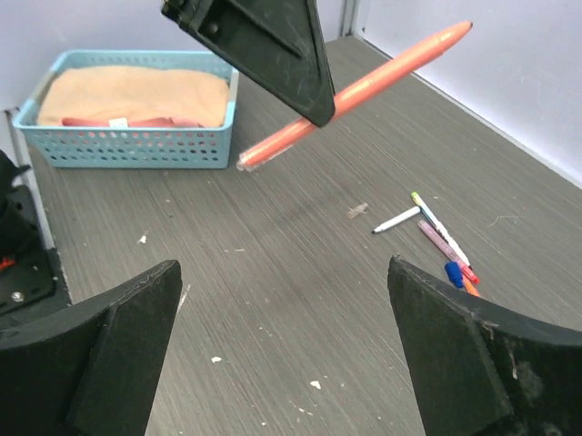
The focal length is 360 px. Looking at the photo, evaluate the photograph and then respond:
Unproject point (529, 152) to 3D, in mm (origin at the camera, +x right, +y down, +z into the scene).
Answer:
(416, -120, 604)

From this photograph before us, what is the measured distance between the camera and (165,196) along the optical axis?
0.514m

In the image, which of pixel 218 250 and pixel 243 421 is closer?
pixel 243 421

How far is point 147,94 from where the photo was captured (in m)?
0.540

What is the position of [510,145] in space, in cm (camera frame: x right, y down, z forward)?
(37.9, -12.9, 59.7)

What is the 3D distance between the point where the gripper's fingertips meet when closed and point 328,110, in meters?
0.089

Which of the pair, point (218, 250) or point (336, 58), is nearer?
point (218, 250)

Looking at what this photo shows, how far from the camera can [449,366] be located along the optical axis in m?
0.093

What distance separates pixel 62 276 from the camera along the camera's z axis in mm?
432

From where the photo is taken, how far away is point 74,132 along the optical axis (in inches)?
18.82

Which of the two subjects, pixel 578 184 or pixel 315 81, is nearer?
pixel 315 81

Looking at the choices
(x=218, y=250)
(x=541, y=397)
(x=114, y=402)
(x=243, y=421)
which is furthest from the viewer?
(x=218, y=250)

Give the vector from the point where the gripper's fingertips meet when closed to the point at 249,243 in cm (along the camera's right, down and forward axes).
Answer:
(-4.5, 1.0, 31.7)

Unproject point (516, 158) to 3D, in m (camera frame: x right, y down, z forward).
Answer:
(0.376, -0.104, 0.578)

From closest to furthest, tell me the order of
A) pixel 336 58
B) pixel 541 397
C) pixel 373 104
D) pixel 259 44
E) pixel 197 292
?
1. pixel 541 397
2. pixel 259 44
3. pixel 197 292
4. pixel 373 104
5. pixel 336 58

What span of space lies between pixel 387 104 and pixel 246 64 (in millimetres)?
541

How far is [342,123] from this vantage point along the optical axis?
62.4 centimetres

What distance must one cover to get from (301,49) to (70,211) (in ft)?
1.465

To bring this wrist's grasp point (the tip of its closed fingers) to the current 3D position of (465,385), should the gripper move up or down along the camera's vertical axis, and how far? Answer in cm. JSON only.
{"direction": "down", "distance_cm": 2.1}

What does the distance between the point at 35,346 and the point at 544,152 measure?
0.730 m

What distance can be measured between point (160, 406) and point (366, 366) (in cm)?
21.1

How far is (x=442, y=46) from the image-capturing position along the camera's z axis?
0.176 meters

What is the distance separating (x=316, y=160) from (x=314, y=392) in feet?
1.116

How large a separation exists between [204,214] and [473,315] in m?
0.440

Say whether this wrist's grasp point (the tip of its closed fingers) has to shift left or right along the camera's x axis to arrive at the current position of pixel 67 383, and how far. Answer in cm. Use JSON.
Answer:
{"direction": "left", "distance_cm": 4.4}

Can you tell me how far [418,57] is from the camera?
7.04 inches

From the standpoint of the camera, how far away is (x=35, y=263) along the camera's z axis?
1.418 ft
